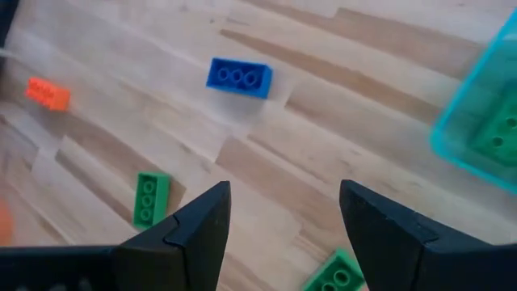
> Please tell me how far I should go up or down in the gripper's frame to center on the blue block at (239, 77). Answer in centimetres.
2.7 cm up
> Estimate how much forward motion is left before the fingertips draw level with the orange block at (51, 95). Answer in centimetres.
About 28.2 cm
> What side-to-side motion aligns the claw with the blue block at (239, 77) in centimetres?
3.6 cm to the left
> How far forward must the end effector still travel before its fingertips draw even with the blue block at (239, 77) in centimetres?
About 18.9 cm
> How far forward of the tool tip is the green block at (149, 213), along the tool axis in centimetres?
About 16.2 cm
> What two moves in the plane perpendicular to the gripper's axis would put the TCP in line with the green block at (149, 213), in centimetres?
14.3 cm to the left, 12.5 cm down
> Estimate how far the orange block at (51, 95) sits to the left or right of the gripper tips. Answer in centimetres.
31.9 cm to the left
